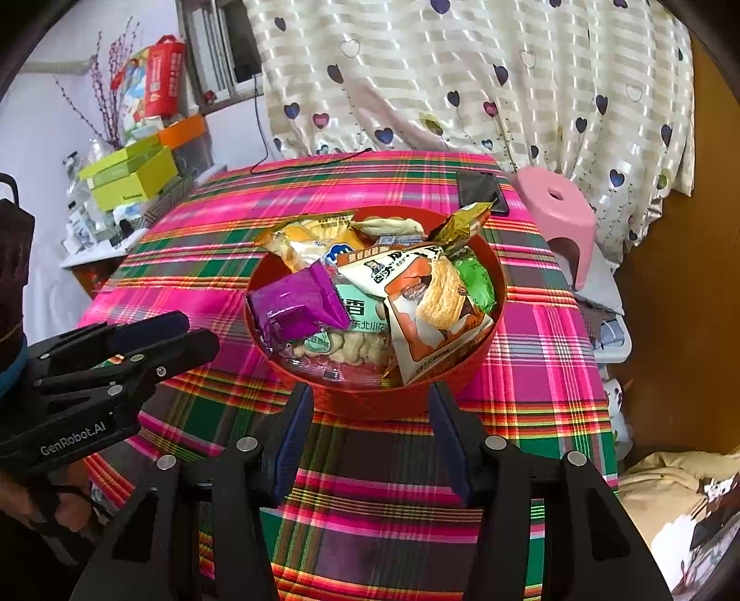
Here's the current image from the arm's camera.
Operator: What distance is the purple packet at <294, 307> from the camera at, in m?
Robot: 0.171 m
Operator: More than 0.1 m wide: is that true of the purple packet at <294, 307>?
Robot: nope
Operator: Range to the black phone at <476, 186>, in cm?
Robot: 41.6 cm
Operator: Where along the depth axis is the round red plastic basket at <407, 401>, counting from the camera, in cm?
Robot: 16.6 cm
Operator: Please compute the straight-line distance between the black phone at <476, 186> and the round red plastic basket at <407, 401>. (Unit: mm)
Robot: 396 mm
